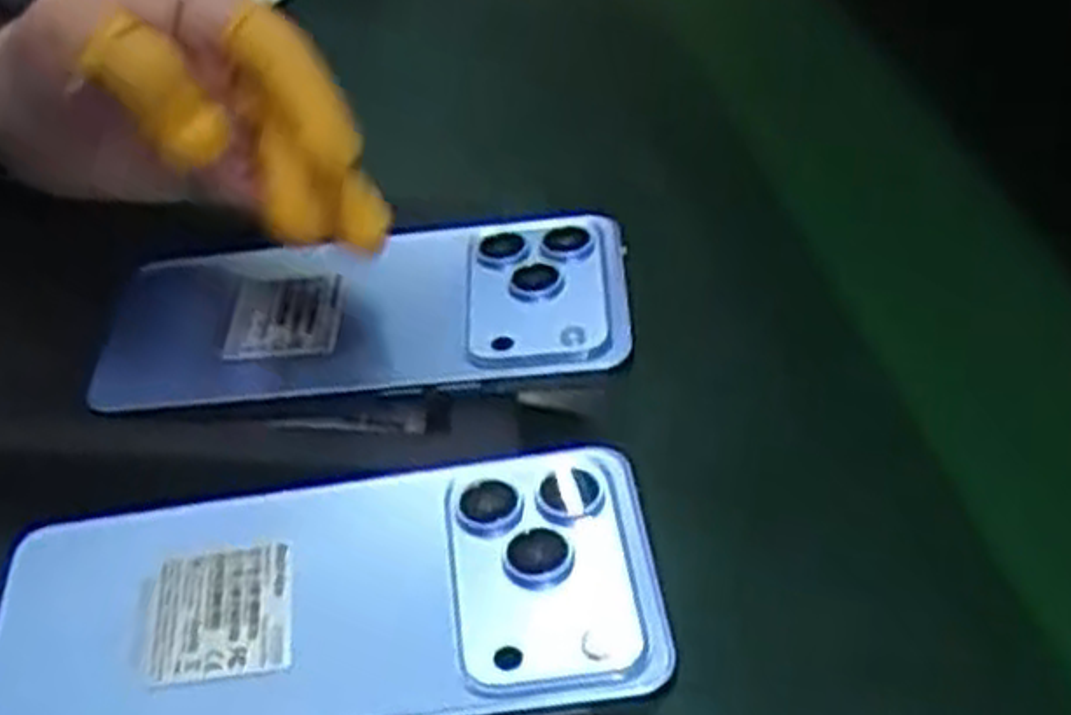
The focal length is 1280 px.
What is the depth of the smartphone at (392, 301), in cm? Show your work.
Opposite edges: (100, 349), (630, 298)
Actual size across the line of sight ≈ 16.3 cm
Size in the image = sqrt((630 - 100)^2 + (349 - 298)^2) = 532 px
Distance from the camera = focal length * actual size / size in the image = 1280 * 16.3 / 532 = 39.2 cm
